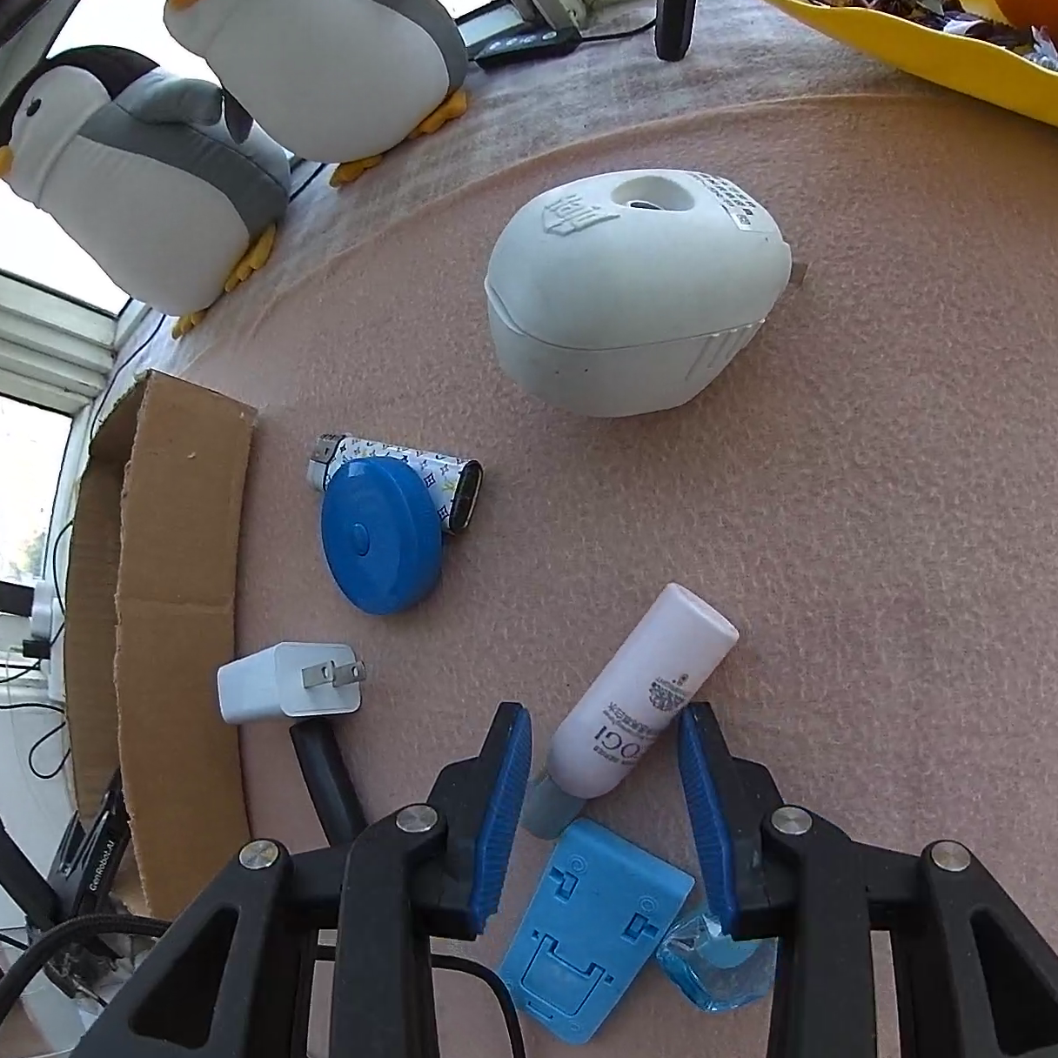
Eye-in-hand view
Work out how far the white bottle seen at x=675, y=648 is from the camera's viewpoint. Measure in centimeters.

around 11.3 centimeters

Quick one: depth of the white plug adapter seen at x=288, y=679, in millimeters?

around 143 millimeters

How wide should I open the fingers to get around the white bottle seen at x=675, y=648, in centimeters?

around 1.9 centimeters

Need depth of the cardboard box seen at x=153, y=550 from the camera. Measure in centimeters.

around 16.0 centimeters

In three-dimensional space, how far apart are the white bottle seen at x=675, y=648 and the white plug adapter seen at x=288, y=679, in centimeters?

around 11.7 centimeters

